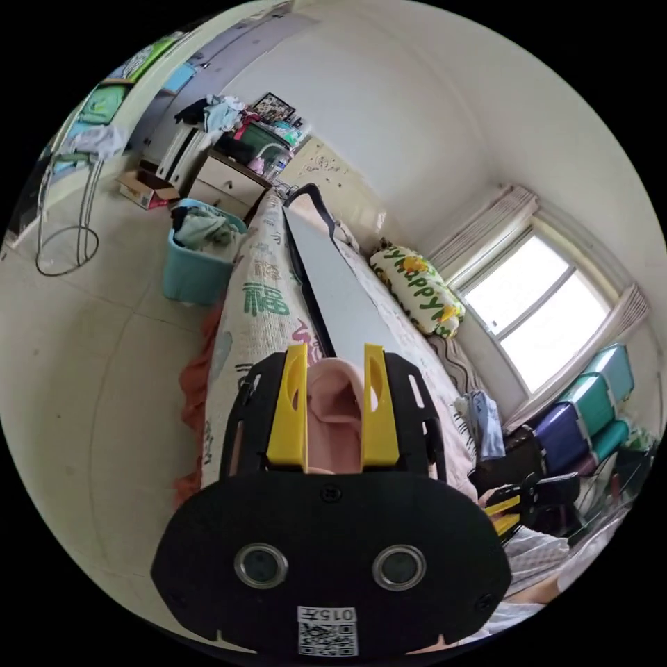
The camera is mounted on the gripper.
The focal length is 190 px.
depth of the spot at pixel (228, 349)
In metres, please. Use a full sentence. The distance from the camera to the spot at pixel (228, 349) is 0.308 m.
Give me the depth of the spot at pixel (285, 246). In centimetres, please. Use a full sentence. The spot at pixel (285, 246) appears at a camera distance of 71.4 cm.
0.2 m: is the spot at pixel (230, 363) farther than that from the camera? Yes
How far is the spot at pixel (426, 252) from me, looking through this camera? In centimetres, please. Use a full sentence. The depth of the spot at pixel (426, 252) is 251.0 cm.
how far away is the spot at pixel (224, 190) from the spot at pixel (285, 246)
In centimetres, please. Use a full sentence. Taking depth into account, the spot at pixel (285, 246) and the spot at pixel (224, 190) are 117.8 cm apart.
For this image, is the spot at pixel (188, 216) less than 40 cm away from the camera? No
